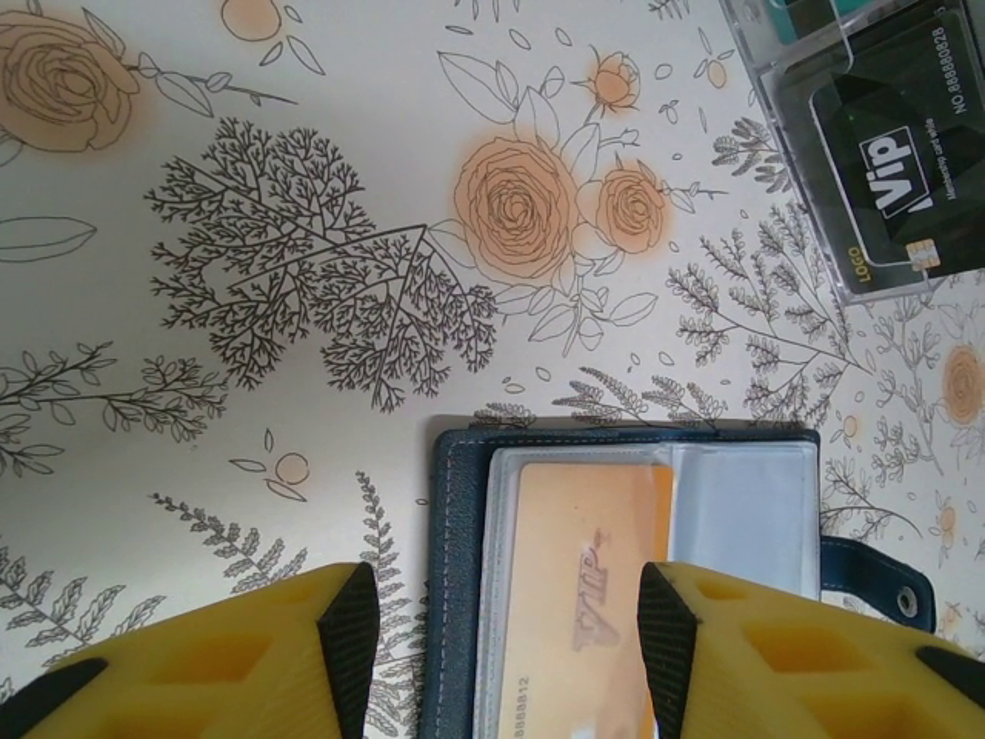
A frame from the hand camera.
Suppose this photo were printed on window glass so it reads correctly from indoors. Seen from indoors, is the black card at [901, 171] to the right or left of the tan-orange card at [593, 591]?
right
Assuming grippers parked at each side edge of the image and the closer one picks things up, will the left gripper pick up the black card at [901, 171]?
no
